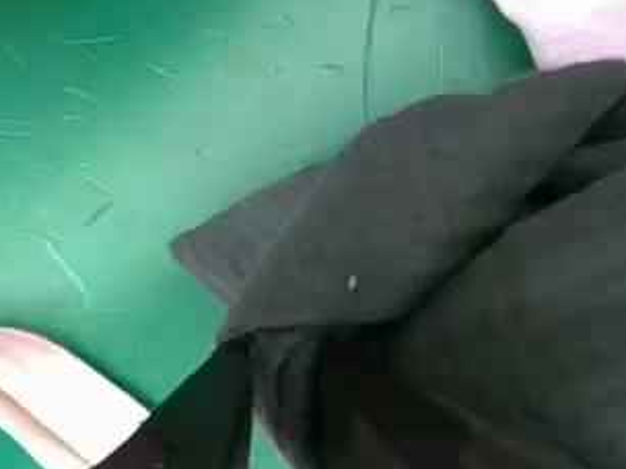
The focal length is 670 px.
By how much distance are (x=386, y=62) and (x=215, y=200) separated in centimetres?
6.4

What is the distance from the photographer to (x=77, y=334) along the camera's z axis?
212mm

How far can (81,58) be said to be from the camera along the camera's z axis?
20.2 cm

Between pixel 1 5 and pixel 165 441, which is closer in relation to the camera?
pixel 165 441

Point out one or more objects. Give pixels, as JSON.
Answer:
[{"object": "green garment", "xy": [567, 272]}]

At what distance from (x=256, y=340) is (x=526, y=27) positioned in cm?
12.9

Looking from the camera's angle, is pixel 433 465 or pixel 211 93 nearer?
pixel 433 465

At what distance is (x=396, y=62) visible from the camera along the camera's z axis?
19.8cm

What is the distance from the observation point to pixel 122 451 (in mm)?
65

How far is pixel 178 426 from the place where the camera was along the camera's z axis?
7.1 centimetres

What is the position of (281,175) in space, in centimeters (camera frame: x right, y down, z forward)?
(-1.0, -1.8, 20.3)

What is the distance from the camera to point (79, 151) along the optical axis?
0.205 metres

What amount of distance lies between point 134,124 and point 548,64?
0.118 metres

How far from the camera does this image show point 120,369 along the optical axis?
0.697 feet

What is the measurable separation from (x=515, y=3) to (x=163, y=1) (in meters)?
0.098

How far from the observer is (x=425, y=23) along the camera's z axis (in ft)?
0.646

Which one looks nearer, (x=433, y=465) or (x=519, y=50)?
(x=433, y=465)

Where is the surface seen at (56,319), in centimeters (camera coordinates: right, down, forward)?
(-8.6, 2.9, 21.2)
